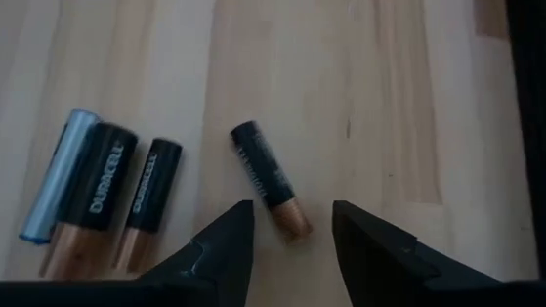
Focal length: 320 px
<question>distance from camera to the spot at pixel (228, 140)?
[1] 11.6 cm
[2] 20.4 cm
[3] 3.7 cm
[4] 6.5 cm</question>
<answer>1</answer>
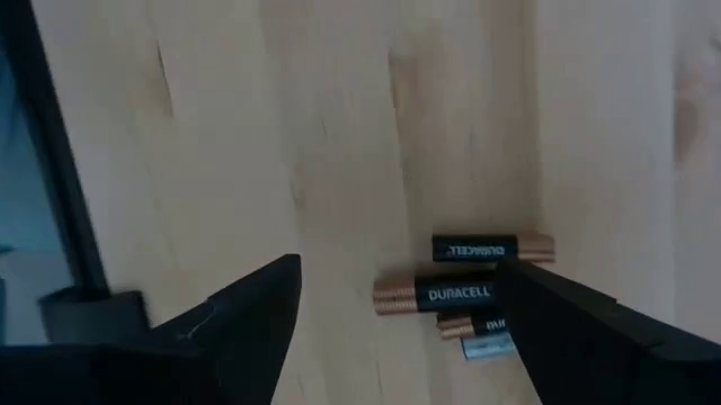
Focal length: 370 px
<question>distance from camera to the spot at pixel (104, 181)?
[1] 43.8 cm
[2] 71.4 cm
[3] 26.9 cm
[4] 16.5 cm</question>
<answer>4</answer>
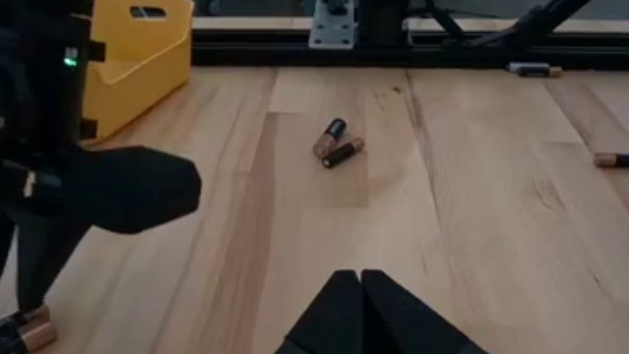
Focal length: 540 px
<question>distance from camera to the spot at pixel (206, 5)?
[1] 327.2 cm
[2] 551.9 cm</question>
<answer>1</answer>
